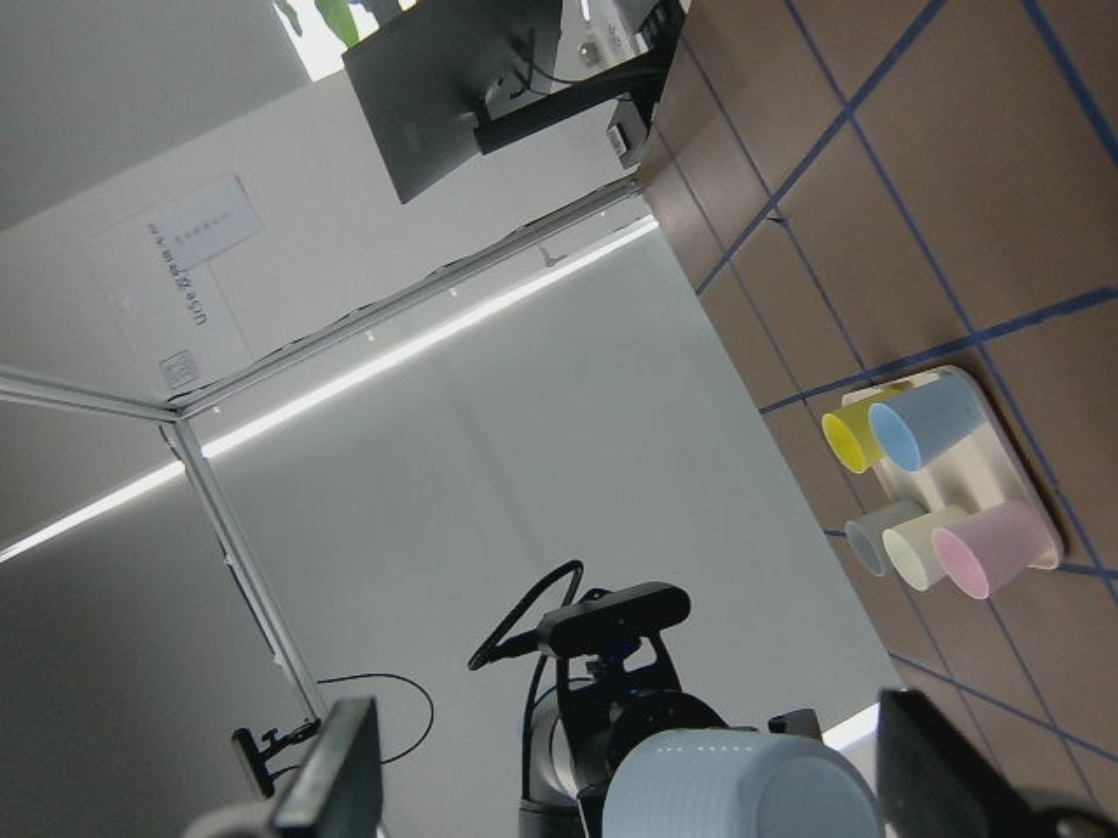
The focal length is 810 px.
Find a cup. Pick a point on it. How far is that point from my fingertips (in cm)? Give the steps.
Where the fingertips would meet: pixel (623, 713), depth ≈ 16.0 cm
Cup: pixel (930, 418), depth ≈ 74.2 cm
Forward = object depth - fingertip depth = 74.2 - 16.0 = 58.2 cm
Right of the fingertips ≈ 32.5 cm
Down from the fingertips ≈ -6.1 cm
Straight-line distance = √(forward² + right² + down²) = √(58.2² + 32.5² + (-6.1)²) = 66.9 cm
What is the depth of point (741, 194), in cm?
102.9
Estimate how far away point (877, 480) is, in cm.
107.6
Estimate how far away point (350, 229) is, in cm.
253.3
